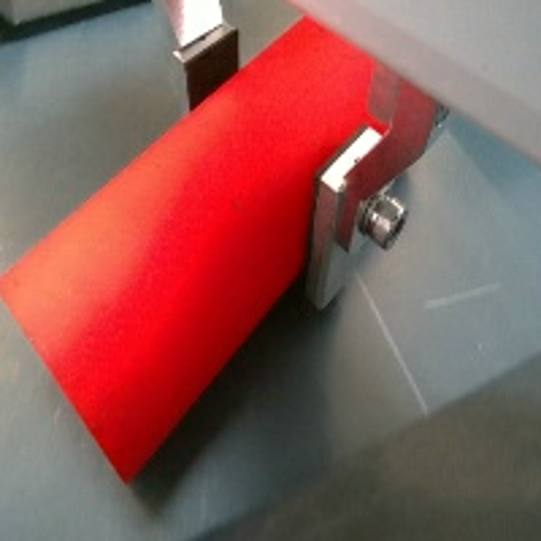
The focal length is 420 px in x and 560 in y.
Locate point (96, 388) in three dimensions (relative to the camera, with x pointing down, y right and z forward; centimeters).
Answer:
(2.1, -4.2, 9.9)

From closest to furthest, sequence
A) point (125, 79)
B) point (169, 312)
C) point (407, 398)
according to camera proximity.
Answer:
point (169, 312)
point (407, 398)
point (125, 79)

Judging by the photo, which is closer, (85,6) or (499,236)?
(499,236)

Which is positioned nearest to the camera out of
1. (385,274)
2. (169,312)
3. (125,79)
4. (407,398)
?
(169,312)

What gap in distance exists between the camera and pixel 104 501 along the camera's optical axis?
114 mm

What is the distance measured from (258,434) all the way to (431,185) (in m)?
0.11

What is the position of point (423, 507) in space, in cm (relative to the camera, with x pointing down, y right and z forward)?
(3.9, 3.3, 9.1)

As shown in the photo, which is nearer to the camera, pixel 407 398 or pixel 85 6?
pixel 407 398

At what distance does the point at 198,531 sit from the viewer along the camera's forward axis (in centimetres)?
11.2

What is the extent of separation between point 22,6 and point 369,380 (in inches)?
8.55

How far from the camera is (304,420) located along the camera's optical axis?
0.13 metres

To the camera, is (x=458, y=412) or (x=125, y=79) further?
(x=125, y=79)

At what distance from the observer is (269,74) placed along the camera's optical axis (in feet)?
0.47

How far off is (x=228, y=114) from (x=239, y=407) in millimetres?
68

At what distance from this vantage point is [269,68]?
14.5cm

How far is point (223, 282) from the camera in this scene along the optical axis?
0.386ft

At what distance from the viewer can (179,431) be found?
124 mm

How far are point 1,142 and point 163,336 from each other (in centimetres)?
12.5

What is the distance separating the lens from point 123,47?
0.691ft

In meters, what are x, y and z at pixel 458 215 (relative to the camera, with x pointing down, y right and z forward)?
(-0.016, 0.073, 0.169)

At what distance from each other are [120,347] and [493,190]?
152 millimetres

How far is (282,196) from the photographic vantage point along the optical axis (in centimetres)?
12.7

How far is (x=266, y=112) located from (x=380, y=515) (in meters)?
0.09
